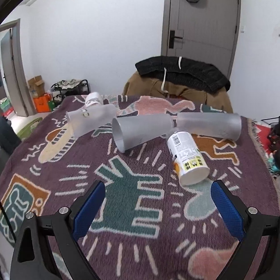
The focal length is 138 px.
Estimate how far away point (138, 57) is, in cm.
140.2
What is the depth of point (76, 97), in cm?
49.3
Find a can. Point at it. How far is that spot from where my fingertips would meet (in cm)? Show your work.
Where the fingertips would meet: pixel (158, 181), depth: about 12.9 cm
Can: pixel (188, 159), depth: about 24.6 cm
Forward = object depth - fingertip depth = 24.6 - 12.9 = 11.7 cm
Right of the fingertips: about 5.5 cm
Down from the fingertips: about -0.6 cm
Distance = sqrt(forward^2 + right^2 + down^2) = sqrt(11.7^2 + 5.5^2 + (-0.6)^2) = 12.9 cm
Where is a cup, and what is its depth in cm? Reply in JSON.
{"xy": [142, 132], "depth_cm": 30.9}
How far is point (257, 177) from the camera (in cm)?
27.6
